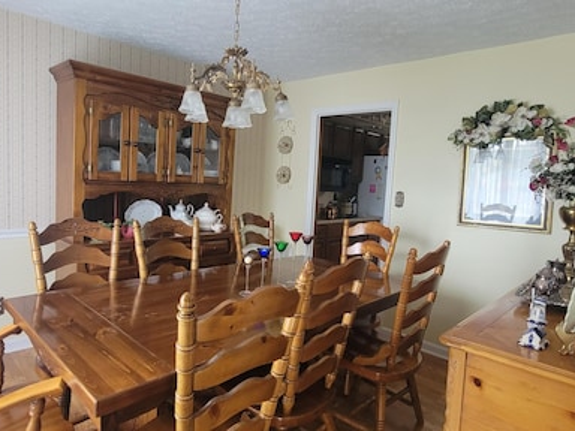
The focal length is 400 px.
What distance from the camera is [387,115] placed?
494 centimetres

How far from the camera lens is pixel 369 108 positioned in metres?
3.50

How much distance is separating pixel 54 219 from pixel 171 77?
153 centimetres

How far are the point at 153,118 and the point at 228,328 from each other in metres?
2.34

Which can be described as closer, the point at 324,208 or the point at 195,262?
the point at 195,262

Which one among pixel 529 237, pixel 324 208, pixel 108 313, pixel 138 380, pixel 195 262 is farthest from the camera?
pixel 324 208

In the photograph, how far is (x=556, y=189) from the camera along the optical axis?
208 centimetres

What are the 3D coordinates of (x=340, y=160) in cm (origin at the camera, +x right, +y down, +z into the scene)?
(68, -71, 528)

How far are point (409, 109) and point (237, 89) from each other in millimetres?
1801

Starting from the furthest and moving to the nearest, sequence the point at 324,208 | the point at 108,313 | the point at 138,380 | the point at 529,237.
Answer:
the point at 324,208 > the point at 529,237 > the point at 108,313 > the point at 138,380

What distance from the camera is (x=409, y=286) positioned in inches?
69.2

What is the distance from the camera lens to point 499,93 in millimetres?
2869

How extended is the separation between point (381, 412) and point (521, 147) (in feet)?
6.56

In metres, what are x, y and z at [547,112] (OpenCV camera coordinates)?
(1.67, -0.66, 2.70)

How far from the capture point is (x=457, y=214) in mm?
3070

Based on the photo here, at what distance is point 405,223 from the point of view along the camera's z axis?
3.33 m

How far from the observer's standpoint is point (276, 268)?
2478 mm

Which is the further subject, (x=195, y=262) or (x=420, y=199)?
(x=420, y=199)

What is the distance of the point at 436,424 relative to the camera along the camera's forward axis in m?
2.21

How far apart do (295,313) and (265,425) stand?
0.38 m

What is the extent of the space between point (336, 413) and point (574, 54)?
2596 millimetres

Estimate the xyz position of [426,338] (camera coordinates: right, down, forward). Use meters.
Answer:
(1.09, 0.98, 3.27)

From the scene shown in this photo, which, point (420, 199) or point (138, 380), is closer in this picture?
point (138, 380)
